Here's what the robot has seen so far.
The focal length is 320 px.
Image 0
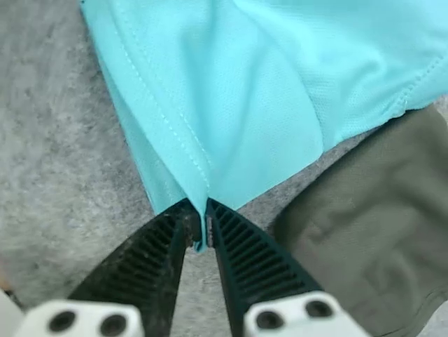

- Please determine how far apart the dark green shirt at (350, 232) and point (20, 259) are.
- The dark green shirt at (350, 232) and point (20, 259) sit about 19 centimetres from each other.
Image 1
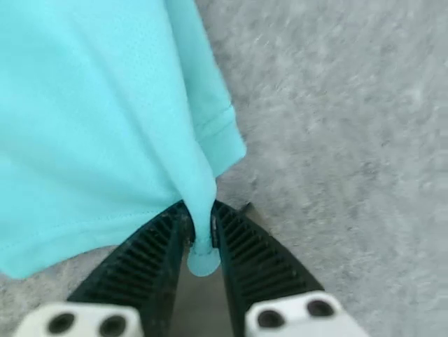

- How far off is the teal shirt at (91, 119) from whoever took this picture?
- Along the camera's viewing axis, the teal shirt at (91, 119) is 13 centimetres out.
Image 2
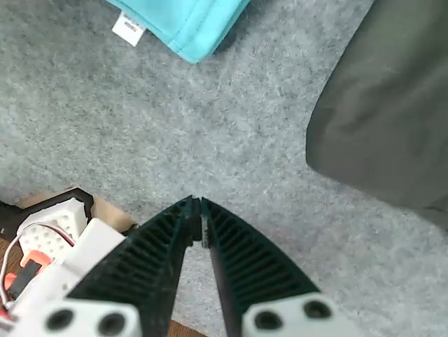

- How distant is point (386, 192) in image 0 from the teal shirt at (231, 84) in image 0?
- distance from the teal shirt at (231, 84) in image 0 to point (386, 192) in image 0 is roughly 14 centimetres
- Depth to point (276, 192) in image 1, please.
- The distance between the lens and point (276, 192) in image 1 is 21 centimetres.
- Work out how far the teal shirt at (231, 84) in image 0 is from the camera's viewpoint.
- The z-distance from the camera to the teal shirt at (231, 84) in image 0 is 16 centimetres.
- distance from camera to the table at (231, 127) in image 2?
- Seen from the camera, the table at (231, 127) in image 2 lies at a depth of 20 centimetres.
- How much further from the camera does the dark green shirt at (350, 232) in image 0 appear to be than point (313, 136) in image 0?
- Subtracting the depth of point (313, 136) in image 0 from that of the dark green shirt at (350, 232) in image 0 gives 4 centimetres.
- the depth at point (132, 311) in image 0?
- Looking through the camera, point (132, 311) in image 0 is about 8 centimetres away.
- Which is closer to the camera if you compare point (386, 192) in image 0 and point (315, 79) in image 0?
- Checking point (386, 192) in image 0 against point (315, 79) in image 0, the one with less depth is point (315, 79) in image 0.
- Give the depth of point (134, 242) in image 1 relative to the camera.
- The distance between the lens and point (134, 242) in image 1 is 10 centimetres.
